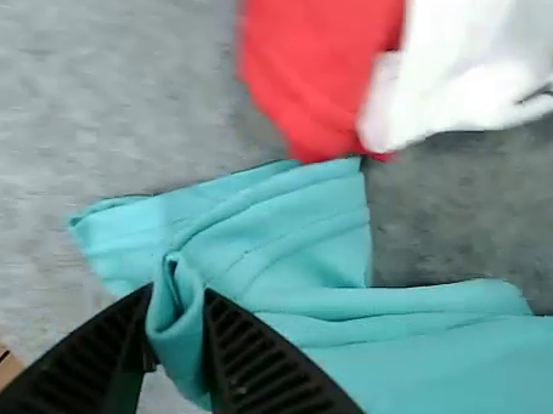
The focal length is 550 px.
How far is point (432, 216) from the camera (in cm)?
22.0
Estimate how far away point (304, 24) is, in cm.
17.5
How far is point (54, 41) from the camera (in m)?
0.197
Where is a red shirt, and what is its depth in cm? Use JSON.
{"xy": [327, 35], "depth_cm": 17.3}
